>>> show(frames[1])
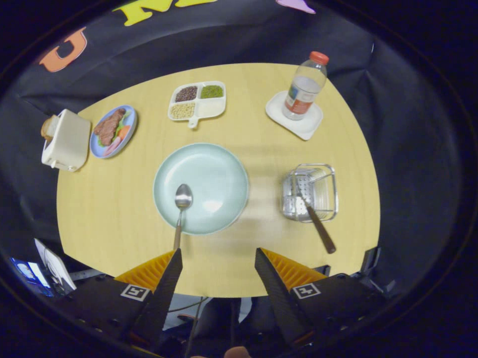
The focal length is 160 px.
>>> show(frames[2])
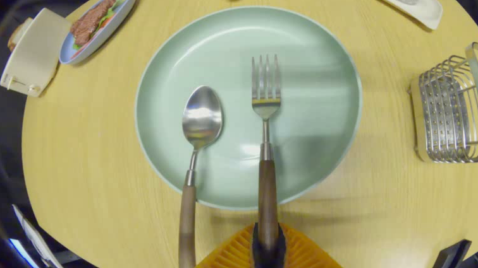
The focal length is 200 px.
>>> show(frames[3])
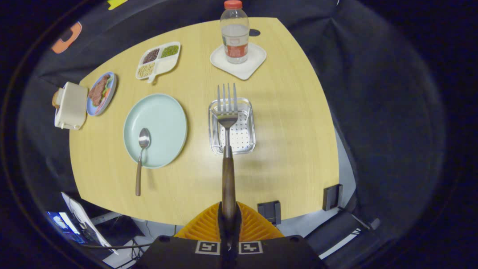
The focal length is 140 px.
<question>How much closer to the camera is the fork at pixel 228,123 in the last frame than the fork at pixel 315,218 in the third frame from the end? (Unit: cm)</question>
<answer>3.2cm</answer>
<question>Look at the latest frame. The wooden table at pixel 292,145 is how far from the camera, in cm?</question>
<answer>31.4cm</answer>
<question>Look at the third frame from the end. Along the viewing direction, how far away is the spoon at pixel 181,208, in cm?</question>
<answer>30.8cm</answer>
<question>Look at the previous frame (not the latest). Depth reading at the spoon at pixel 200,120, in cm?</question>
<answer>17.7cm</answer>
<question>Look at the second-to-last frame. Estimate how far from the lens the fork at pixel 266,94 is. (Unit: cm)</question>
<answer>17.5cm</answer>
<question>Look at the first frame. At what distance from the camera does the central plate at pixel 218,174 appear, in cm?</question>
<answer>33.2cm</answer>
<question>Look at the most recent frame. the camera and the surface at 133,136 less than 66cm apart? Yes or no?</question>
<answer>yes</answer>
